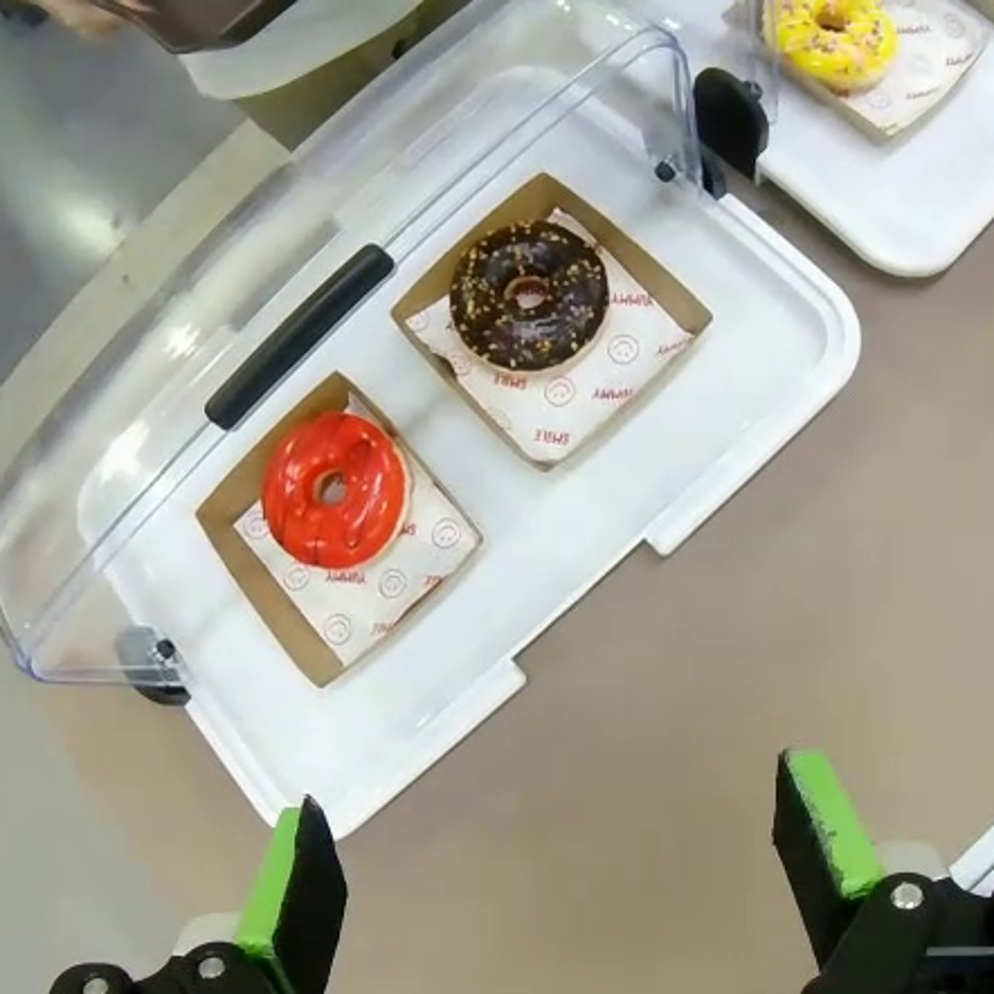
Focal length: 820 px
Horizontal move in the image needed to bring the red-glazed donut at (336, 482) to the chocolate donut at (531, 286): right.
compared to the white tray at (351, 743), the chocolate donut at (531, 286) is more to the right in this shot.
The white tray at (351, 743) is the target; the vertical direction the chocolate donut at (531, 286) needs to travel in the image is down.
